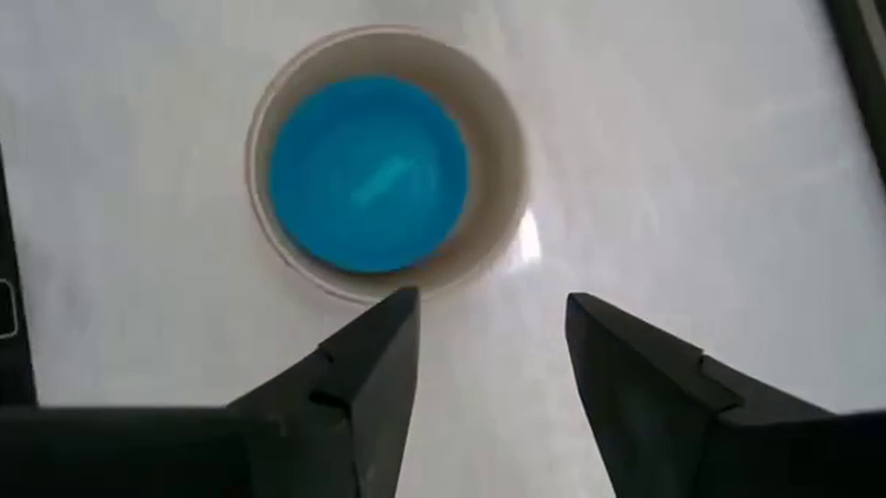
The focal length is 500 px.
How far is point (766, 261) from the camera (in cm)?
41.9
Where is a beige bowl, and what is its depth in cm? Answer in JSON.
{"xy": [373, 49], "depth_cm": 32.9}
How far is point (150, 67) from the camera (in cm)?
41.4
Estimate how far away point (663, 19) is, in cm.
44.7
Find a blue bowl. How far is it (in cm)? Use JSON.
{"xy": [370, 179], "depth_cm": 31.0}
